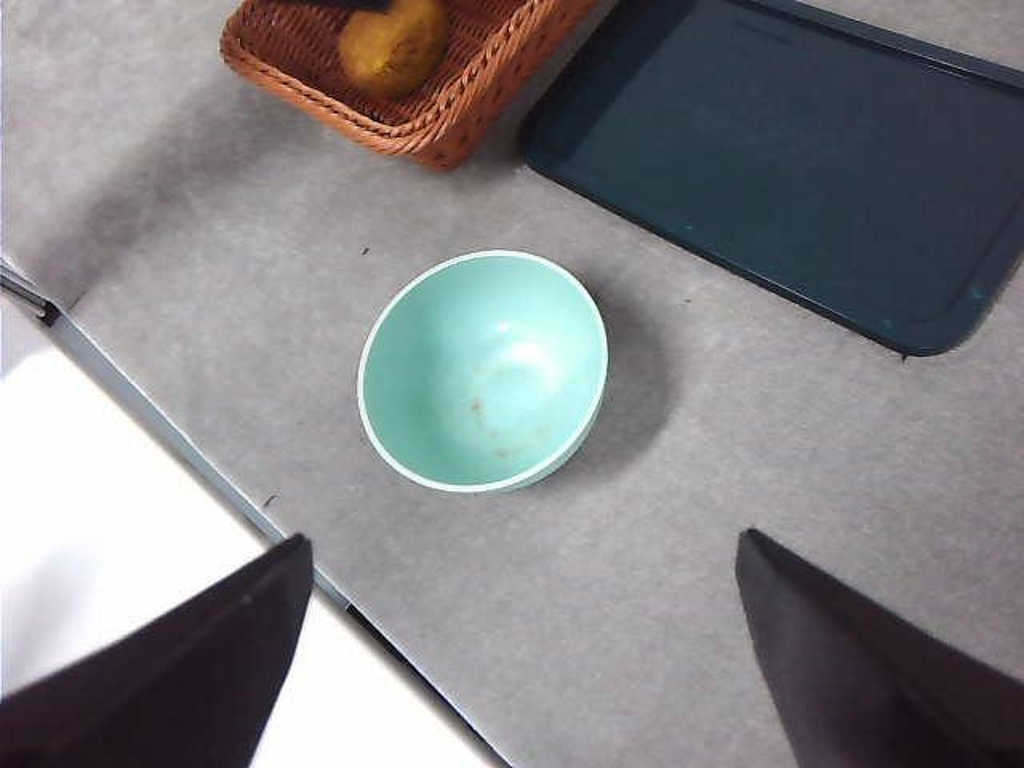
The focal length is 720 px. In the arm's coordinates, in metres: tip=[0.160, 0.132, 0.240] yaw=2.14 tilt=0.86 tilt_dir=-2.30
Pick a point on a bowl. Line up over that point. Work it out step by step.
Bowl: at (485, 360)
Going straight down, the gripper lands at: (671, 661)
Gap right in the image: about -0.086 m
Gap up in the image: about 0.151 m
Image right, in the arm's axes = (cos(yaw), sin(yaw)) = (cos(2.14), sin(2.14)) = (-0.539, 0.842)
Image up, in the arm's axes = (-sin(yaw), cos(yaw)) = (-0.842, -0.539)
Move = gap right * image right + gap up * image up = -0.086 * (-0.539, 0.842) + 0.151 * (-0.842, -0.539) = (-0.081, -0.154) m
Target = tip + move = (0.160, 0.132) + (-0.081, -0.154) = (0.079, -0.022) m
Length of the move = sqrt((-0.081)^2 + (-0.154)^2) = 0.174 m
Already lined up (within 0.02 m)? 0.174 >= 0.02, so no
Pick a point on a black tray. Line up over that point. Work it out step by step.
Black tray: at (834, 156)
Going straight down, the gripper lands at: (671, 661)
Gap right in the image: about 0.105 m
Gap up in the image: about 0.245 m
Image right, in the arm's axes = (cos(yaw), sin(yaw)) = (cos(2.14), sin(2.14)) = (-0.539, 0.842)
Image up, in the arm's axes = (-sin(yaw), cos(yaw)) = (-0.842, -0.539)
Move = gap right * image right + gap up * image up = 0.105 * (-0.539, 0.842) + 0.245 * (-0.842, -0.539) = (-0.263, -0.044) m
Target = tip + move = (0.160, 0.132) + (-0.263, -0.044) = (-0.103, 0.088) m
Length of the move = sqrt((-0.263)^2 + (-0.044)^2) = 0.267 m
Already lined up (within 0.02 m)? 0.267 >= 0.02, so no
